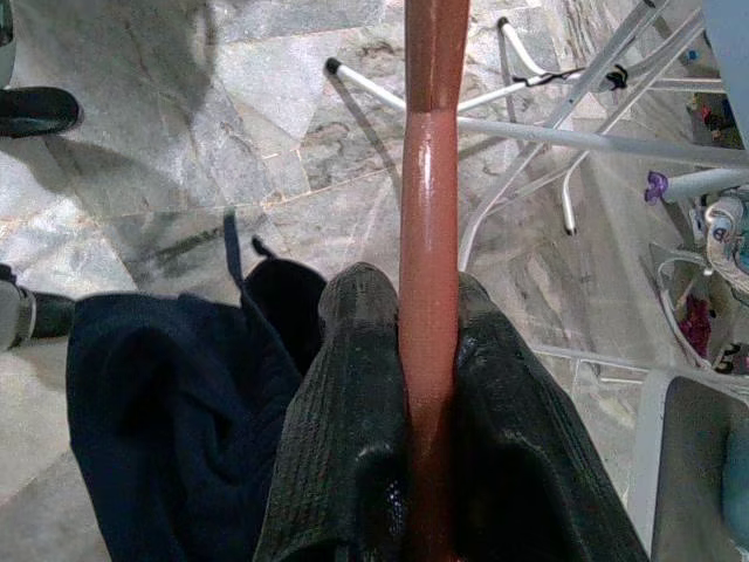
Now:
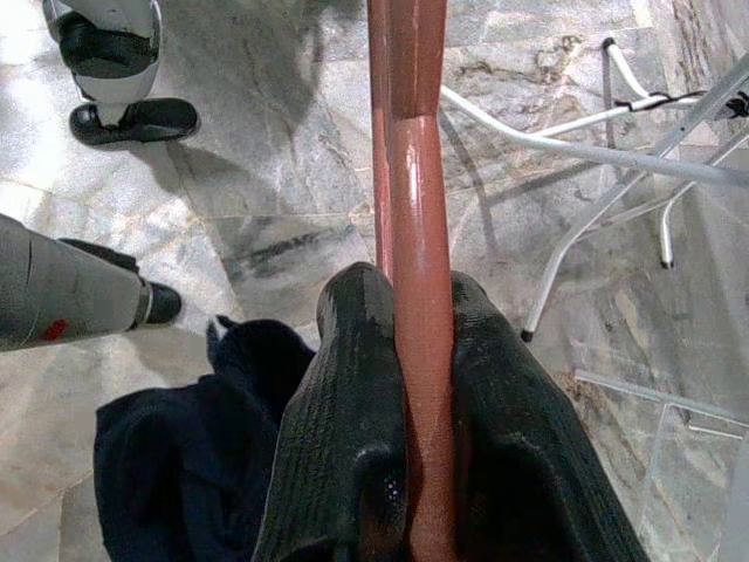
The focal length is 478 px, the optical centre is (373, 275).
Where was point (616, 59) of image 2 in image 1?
[510, 37]
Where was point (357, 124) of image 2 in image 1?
[260, 110]
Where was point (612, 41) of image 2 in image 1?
[506, 20]
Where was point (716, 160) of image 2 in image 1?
[605, 130]
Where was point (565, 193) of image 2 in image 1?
[474, 170]
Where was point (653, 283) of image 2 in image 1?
[560, 250]
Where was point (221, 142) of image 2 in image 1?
[110, 134]
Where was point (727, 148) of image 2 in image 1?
[612, 118]
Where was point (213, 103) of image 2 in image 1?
[97, 92]
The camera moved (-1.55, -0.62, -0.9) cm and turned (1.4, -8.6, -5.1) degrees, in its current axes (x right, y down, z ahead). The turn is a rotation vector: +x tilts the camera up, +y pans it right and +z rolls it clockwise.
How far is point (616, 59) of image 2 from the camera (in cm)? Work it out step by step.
Match in image 1: (510, 37)
Lens distortion: small
Corrected for the turn = (510, 37) rotated by (-1.4, 8.6, 5.1) degrees = (611, 55)
Parallax in x = 611 - 616 = -5 px, too small to triangulate
Depth ≈ 106.4 cm
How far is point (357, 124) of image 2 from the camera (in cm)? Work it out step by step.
Match in image 1: (260, 110)
Lens distortion: small
Corrected for the turn = (260, 110) rotated by (-1.4, 8.6, 5.1) degrees = (348, 120)
Parallax in x = 348 - 357 = -9 px, too small to triangulate
Depth ≈ 89.5 cm
